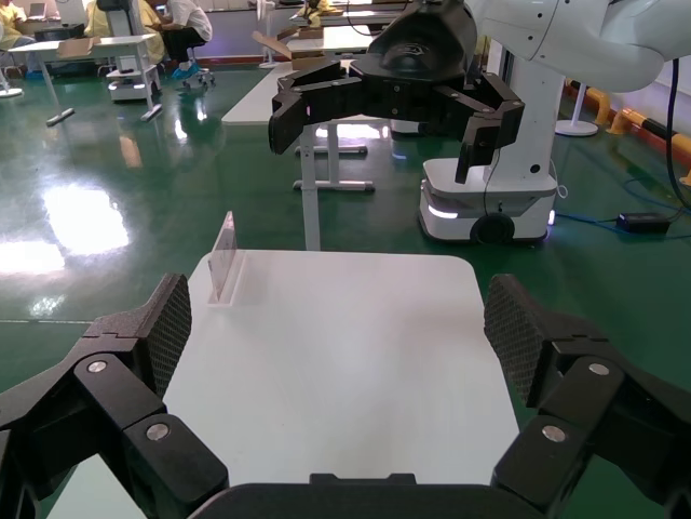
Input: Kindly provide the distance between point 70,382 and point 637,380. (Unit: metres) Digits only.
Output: 0.128
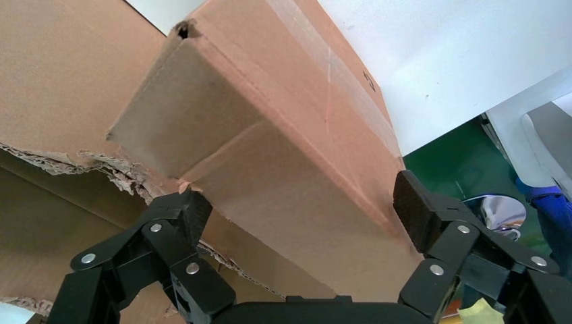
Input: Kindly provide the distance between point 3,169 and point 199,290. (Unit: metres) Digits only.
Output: 0.498
